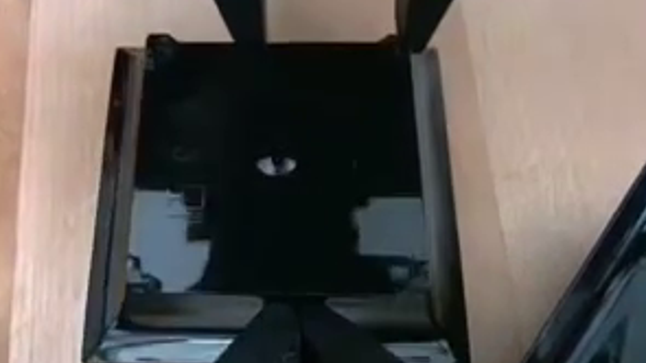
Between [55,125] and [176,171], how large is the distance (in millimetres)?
44

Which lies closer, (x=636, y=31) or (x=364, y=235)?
(x=364, y=235)

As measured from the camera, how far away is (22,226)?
0.450ft

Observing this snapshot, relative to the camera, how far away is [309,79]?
0.13 metres

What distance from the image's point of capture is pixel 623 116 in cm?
14.1

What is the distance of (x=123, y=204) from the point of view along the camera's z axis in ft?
0.38

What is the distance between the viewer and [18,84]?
0.494ft

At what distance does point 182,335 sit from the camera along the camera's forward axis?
0.11 metres

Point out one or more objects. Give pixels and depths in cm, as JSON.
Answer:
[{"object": "small square black mini plate", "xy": [272, 169], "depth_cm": 11.9}]

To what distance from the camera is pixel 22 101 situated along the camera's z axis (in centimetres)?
14.9

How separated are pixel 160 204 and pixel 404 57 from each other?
0.163ft

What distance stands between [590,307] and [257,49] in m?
0.07

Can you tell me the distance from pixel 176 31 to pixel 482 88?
2.57 inches

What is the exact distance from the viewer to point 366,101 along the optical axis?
125 millimetres

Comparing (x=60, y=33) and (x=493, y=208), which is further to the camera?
(x=60, y=33)

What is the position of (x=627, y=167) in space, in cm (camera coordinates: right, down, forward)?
(5.4, -0.2, 13.7)

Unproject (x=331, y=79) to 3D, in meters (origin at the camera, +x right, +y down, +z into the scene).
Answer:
(0.001, -0.018, 0.126)
